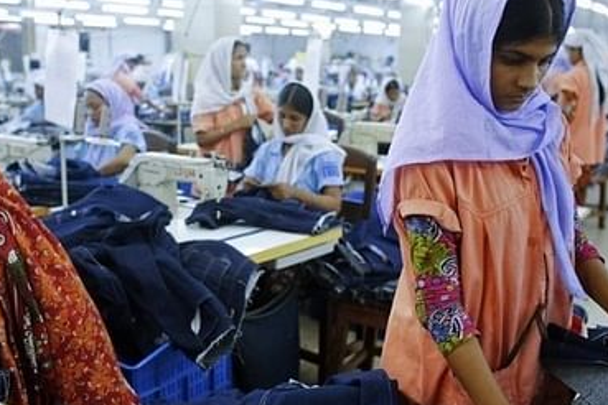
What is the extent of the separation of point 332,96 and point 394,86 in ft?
9.45

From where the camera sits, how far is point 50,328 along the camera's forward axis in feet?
5.38

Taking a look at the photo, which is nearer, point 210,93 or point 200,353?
point 200,353

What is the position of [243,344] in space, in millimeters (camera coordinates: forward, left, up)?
(2537, 223, -520)

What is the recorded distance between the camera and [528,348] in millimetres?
1222

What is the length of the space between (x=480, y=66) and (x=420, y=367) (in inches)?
21.2

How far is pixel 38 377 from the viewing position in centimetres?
164

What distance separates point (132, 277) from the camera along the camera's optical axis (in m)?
2.07

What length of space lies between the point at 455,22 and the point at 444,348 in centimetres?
51

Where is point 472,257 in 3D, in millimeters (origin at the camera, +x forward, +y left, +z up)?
(1145, -270, -89)

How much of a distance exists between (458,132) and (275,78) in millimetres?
12577

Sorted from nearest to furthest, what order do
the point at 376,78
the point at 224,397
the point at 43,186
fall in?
the point at 224,397 → the point at 43,186 → the point at 376,78

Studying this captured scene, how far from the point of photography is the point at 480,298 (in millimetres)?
1185

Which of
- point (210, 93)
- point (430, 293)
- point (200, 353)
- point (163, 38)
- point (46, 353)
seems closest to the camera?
point (430, 293)

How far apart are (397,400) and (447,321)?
0.19 m

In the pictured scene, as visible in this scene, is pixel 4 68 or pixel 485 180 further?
pixel 4 68

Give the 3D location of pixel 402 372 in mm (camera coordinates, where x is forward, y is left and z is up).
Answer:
(1304, -183, -317)

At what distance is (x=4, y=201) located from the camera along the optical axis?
162 cm

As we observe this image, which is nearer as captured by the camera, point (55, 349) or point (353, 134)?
point (55, 349)

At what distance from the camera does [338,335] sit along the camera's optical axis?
2.88 metres

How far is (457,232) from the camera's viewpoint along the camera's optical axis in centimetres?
113

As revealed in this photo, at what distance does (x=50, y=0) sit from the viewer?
10797mm

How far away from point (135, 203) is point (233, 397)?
1.32 m
